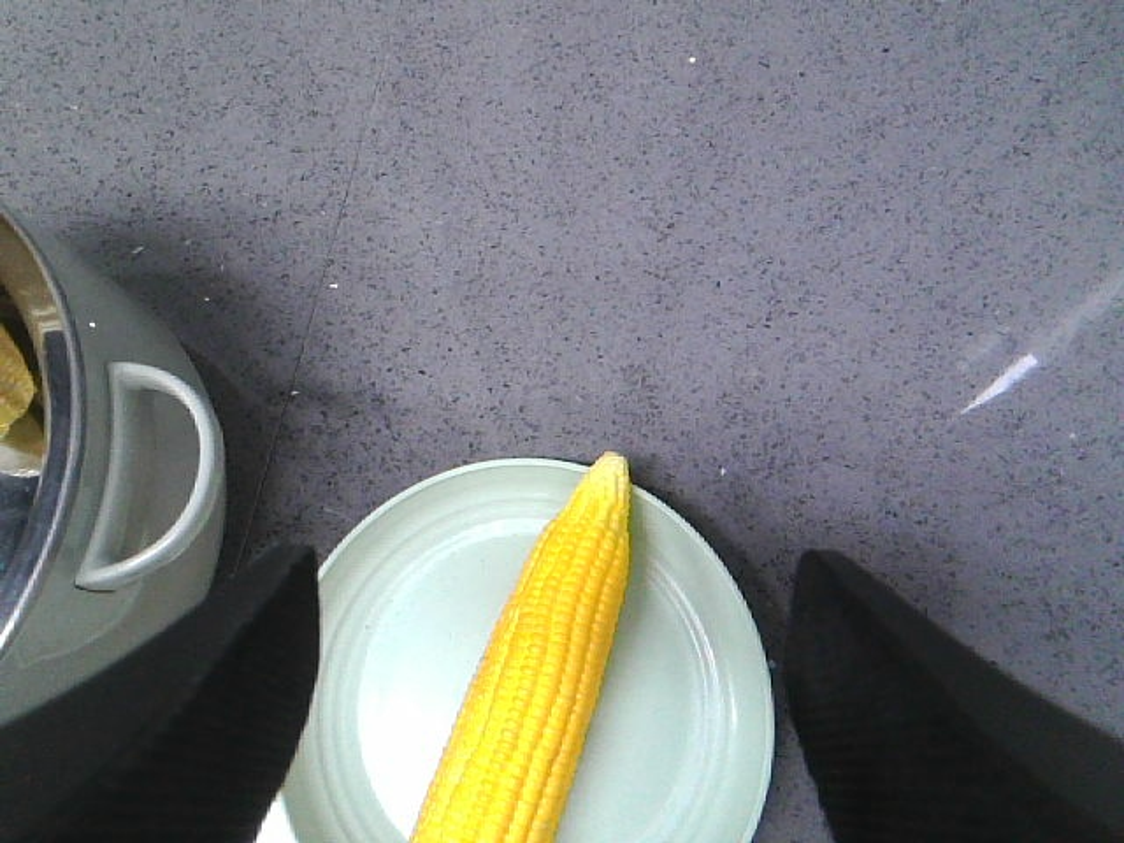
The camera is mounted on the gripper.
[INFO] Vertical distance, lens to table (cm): 39.2
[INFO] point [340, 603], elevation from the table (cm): 1.8
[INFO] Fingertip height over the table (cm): 26.8
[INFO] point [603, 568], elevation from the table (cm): 4.9
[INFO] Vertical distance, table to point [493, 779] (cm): 4.9
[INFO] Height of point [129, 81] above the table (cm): 0.0
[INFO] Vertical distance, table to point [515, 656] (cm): 5.0
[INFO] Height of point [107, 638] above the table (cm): 8.6
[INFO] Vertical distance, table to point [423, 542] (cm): 1.6
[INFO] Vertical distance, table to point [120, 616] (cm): 8.5
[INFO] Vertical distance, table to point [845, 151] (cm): 0.0
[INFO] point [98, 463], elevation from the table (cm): 12.9
